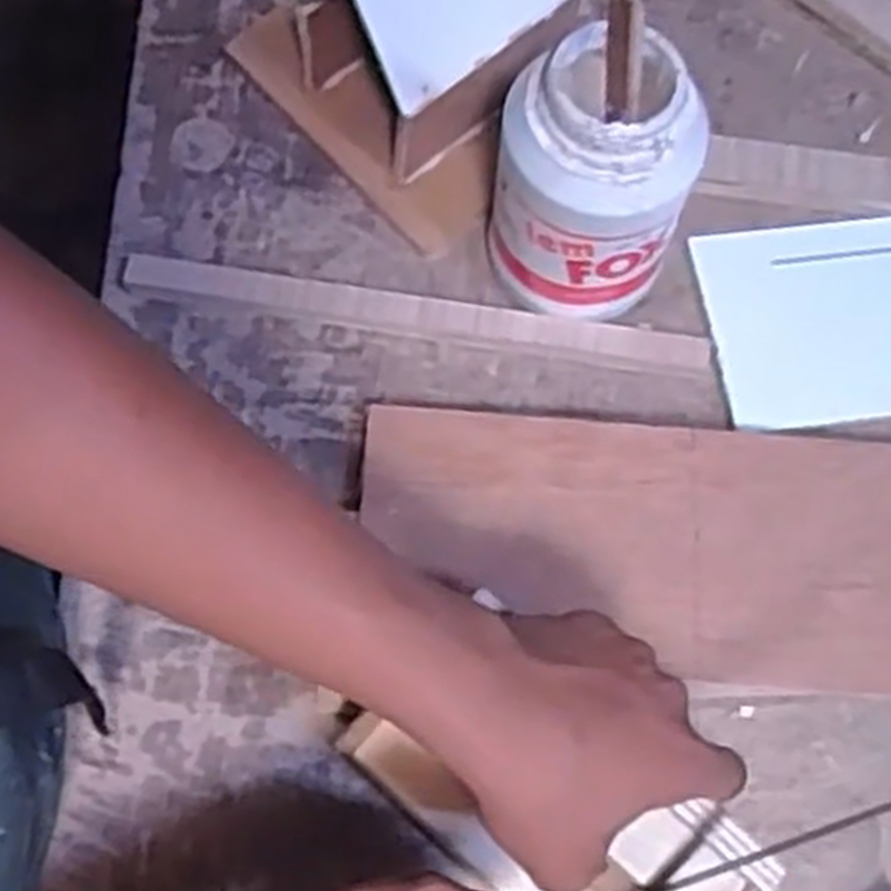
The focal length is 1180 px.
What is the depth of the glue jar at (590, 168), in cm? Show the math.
Edges: (598, 20), (598, 320)
Real size ≈ 15.1 cm
Size in the image = 320 - 20 = 300 px
Depth = focal length × real size / size in the image = 1180 × 15.1 / 300 = 59.4 cm
